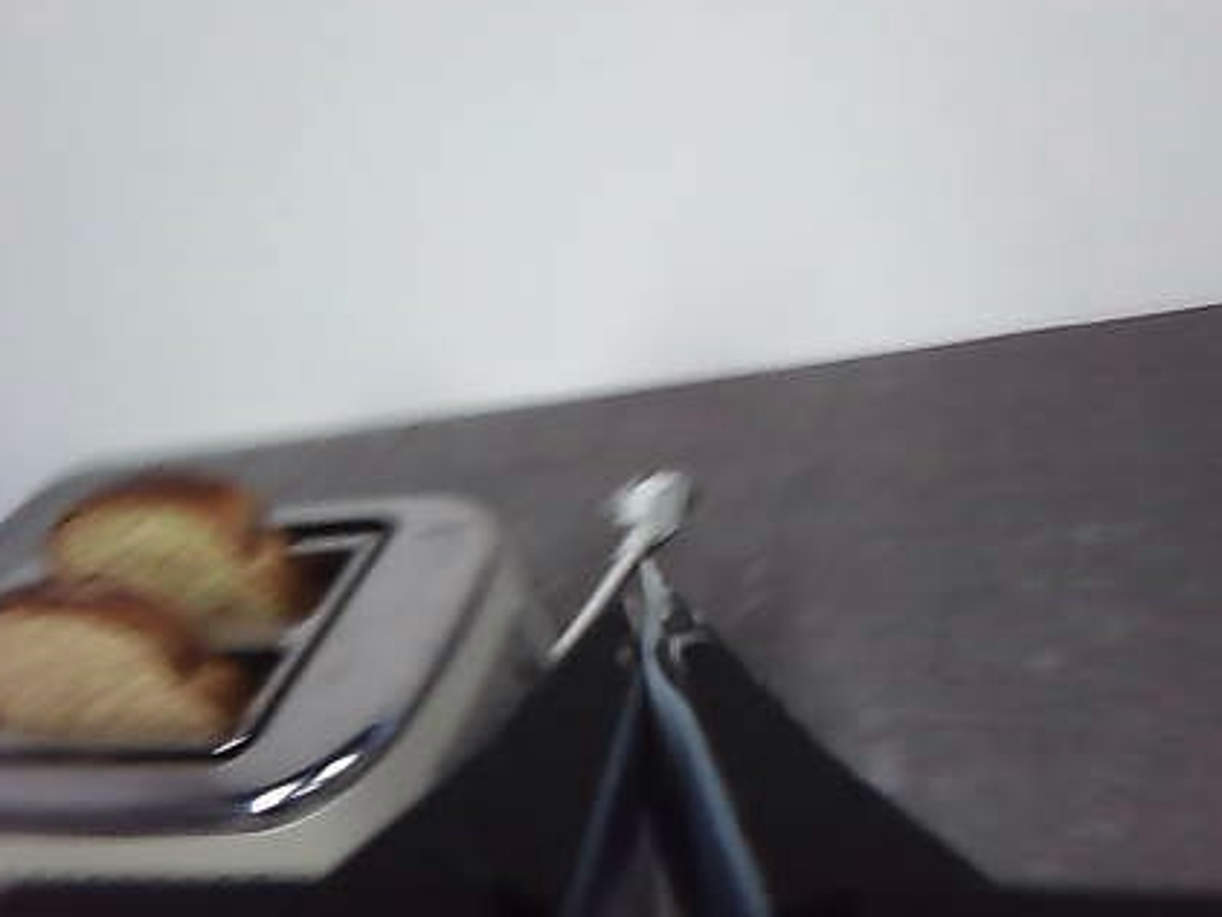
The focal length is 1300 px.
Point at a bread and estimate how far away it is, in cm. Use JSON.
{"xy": [76, 660], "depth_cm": 44.5}
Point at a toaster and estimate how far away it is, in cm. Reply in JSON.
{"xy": [416, 642], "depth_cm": 43.1}
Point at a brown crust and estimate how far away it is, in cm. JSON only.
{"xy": [108, 602], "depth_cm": 44.4}
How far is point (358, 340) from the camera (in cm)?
98.4
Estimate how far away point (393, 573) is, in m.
0.470
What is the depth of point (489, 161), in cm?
86.8
